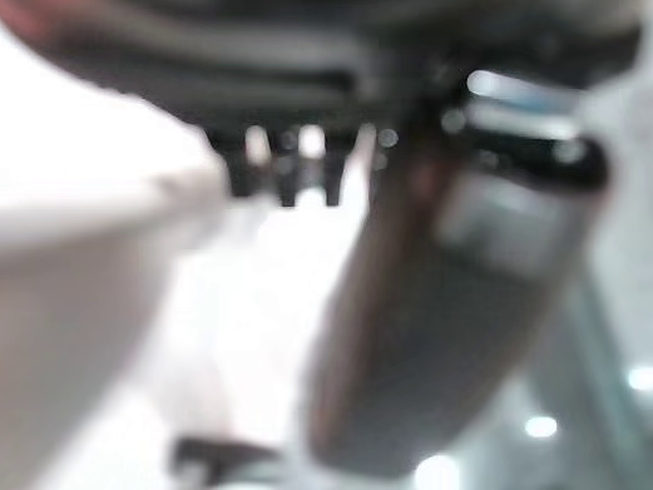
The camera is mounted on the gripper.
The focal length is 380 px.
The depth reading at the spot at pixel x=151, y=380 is 16.3 cm.
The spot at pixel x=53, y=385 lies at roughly 13.4 cm from the camera.
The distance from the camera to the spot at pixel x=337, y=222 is 16.5 cm.
